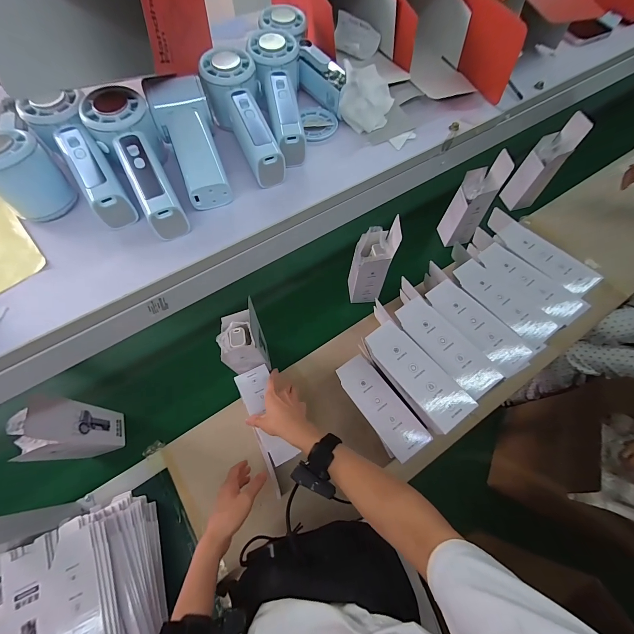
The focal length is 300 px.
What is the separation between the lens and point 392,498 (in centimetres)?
40.2

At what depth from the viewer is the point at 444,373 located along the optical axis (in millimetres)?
479

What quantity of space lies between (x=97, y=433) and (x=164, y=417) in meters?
0.36

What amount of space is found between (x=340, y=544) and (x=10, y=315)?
0.47 metres

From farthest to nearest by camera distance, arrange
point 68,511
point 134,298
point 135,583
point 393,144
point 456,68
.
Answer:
1. point 68,511
2. point 135,583
3. point 456,68
4. point 393,144
5. point 134,298

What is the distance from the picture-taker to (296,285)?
889 millimetres

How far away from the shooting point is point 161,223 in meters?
0.26

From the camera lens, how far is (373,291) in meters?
0.74

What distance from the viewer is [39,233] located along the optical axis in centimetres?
28.8

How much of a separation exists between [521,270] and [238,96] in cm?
56.2

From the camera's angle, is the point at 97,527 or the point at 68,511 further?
the point at 68,511

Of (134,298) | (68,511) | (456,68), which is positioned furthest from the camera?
(68,511)

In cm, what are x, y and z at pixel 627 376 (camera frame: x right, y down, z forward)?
(99.9, 19.1, 95.2)

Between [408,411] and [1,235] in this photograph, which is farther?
[408,411]

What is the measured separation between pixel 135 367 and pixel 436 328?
822 mm

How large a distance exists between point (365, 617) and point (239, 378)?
420 mm

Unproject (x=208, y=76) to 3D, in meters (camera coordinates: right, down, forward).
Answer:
(-0.112, -0.249, 0.306)

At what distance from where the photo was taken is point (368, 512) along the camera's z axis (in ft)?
1.34

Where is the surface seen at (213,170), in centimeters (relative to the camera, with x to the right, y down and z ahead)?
(-10.1, -14.4, 29.0)

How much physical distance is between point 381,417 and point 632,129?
1352 mm

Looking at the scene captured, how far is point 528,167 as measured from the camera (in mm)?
823

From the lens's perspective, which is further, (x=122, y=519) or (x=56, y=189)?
(x=122, y=519)

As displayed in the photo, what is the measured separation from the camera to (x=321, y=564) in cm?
40.9
